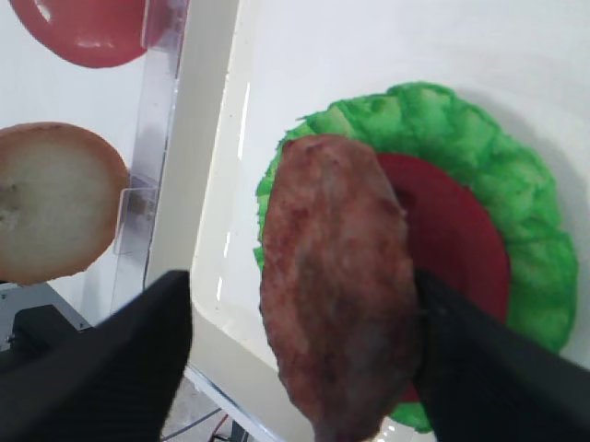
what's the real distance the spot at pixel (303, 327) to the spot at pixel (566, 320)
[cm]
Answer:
roughly 7.6cm
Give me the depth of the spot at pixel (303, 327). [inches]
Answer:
roughly 4.5in
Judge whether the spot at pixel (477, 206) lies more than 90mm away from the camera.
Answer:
yes
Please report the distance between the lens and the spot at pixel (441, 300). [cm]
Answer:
roughly 9.9cm
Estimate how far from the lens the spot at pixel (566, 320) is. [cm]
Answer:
roughly 12.9cm
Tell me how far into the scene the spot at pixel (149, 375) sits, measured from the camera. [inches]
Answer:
roughly 3.7in
